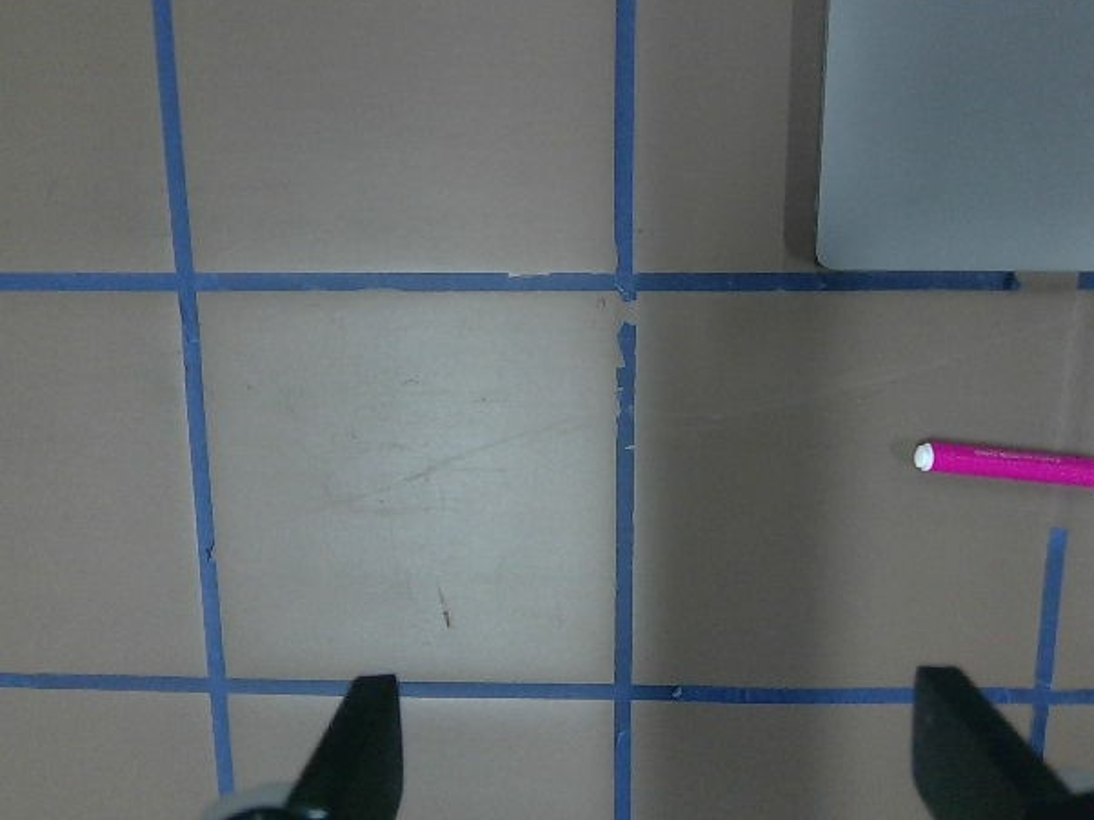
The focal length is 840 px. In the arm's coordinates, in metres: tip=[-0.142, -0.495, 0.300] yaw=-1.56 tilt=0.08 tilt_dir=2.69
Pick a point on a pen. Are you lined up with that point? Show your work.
Pen: pixel (1036, 464)
Going straight down, the gripper lands at: (629, 392)
Error right in the image ≈ 0.218 m
Error up in the image ≈ -0.037 m
Image right, in the arm's axes = (cos(yaw), sin(yaw)) = (cos(-1.56), sin(-1.56)) = (0.011, -1.000)
Image up, in the arm's axes = (-sin(yaw), cos(yaw)) = (1.000, 0.011)
Move = error right × image right + error up × image up = 0.218 × (0.011, -1.000) + (-0.037) × (1.000, 0.011) = (-0.035, -0.218) m
New position = tip + move = (-0.142, -0.495) + (-0.035, -0.218) = (-0.177, -0.713) m
Distance to move = √((-0.035)² + (-0.218)²) = 0.221 m
Lined up (within 0.02 m)? 0.221 ≥ 0.02, so no
